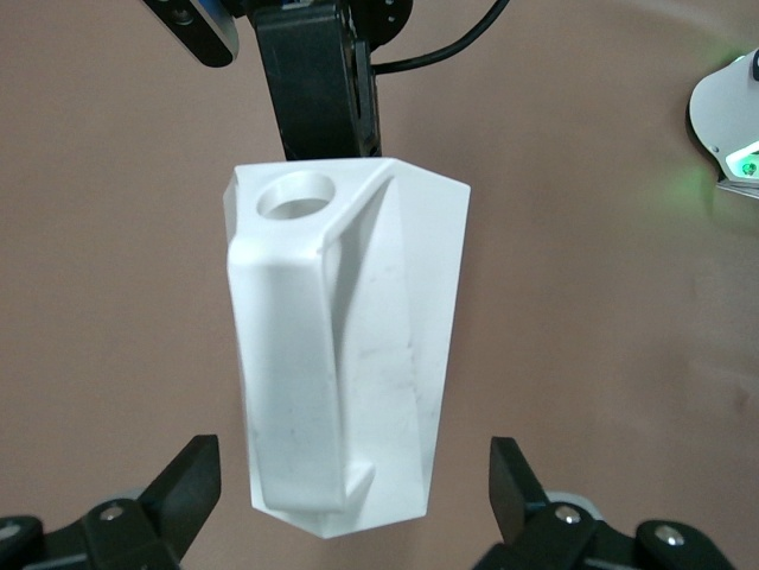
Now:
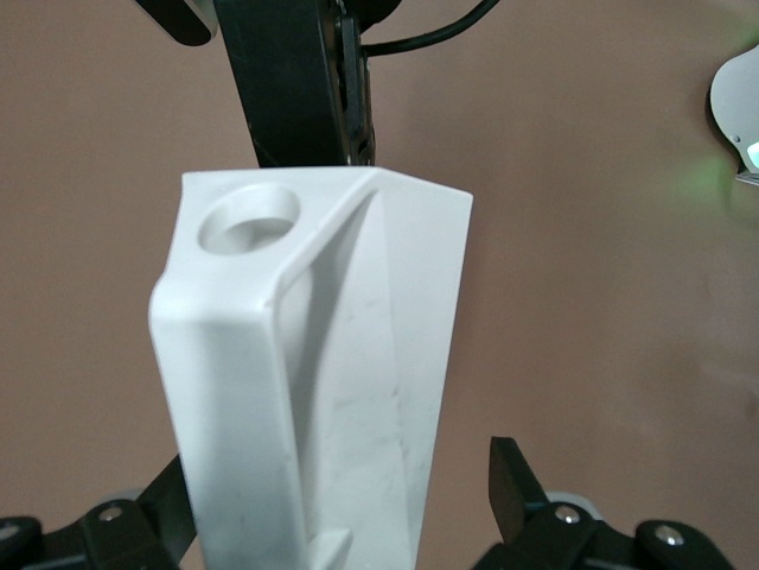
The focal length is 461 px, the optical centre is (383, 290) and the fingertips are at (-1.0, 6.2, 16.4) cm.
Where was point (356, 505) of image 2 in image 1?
[378, 442]
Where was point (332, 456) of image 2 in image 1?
[358, 398]
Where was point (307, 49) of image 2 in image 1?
[331, 66]
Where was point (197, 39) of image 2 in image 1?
[221, 61]
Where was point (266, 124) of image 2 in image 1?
[295, 130]
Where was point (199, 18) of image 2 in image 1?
[222, 41]
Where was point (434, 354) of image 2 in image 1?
[441, 318]
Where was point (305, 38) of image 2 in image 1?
[330, 57]
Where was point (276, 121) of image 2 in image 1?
[304, 128]
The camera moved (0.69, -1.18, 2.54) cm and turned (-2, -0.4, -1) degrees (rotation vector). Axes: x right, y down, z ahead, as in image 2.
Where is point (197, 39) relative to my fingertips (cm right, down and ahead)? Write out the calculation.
Same point in image 1: (221, 61)
Lens distortion: small
With the camera's turn undone = (221, 61) rotated by (2, 0.4, 1) degrees = (226, 38)
Parallax in x = 226 - 197 = 29 px
Pixels from centre = 226 - 383 = -157 px
Depth = (focal length * move right - pixels from centre * move ahead) / parallax = (461 * 0.69 - (-157) * 2.54) / 29 = (318.09 - (-398.78)) / 29 = 716.87 / 29 = 24.7 cm
Right of the camera ~ -10.1 cm
Down from the camera ~ -13.6 cm
Offset = (right, down, depth) - fingertips = (-10.1, -13.6, 24.7) - (-1.0, 6.2, 16.4) = (-9.1, -19.8, 8.3) cm
Would closing now pinch that exact spot? no
